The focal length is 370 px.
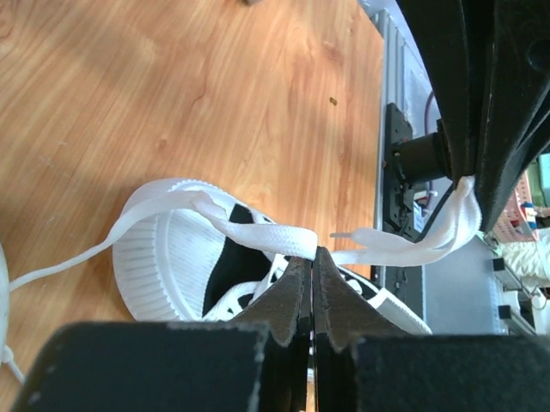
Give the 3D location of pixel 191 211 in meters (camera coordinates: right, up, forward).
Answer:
(-0.044, -0.003, 0.204)

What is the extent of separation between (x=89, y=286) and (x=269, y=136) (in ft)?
0.624

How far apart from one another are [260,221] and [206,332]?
0.196m

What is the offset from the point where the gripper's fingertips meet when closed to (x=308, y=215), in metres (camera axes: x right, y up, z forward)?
(0.017, 0.010, 0.199)

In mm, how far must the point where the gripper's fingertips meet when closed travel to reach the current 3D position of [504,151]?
79

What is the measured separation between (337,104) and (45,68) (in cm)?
30.0

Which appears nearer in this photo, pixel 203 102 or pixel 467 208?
pixel 467 208

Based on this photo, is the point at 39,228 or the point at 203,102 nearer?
the point at 39,228

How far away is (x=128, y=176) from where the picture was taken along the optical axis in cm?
23.0

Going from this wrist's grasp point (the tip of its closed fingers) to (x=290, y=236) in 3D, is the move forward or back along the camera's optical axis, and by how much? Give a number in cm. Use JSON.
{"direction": "back", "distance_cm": 3.1}

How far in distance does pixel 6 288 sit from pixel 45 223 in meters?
0.046

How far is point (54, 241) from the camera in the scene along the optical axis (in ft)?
0.639

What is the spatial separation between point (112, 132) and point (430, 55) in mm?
186

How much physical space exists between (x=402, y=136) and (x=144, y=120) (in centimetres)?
40.4

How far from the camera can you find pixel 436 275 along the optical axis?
0.533 m

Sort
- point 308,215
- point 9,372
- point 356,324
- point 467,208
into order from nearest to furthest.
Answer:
point 356,324 → point 467,208 → point 9,372 → point 308,215

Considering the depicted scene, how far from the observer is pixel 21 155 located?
19.4cm

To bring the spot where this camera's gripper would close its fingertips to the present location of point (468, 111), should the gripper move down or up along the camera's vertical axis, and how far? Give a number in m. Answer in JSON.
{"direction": "up", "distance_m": 0.050}

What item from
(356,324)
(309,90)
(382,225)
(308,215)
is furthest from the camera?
(382,225)

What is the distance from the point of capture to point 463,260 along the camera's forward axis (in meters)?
0.645

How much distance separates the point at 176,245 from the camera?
0.194 metres

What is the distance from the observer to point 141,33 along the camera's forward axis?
0.260 m

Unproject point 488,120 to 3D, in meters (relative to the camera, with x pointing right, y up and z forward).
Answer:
(0.068, 0.028, 0.112)

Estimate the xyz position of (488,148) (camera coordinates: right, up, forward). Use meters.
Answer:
(0.072, 0.020, 0.118)

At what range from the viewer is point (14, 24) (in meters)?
0.206

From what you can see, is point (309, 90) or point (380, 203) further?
point (380, 203)

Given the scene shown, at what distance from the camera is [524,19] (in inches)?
3.39
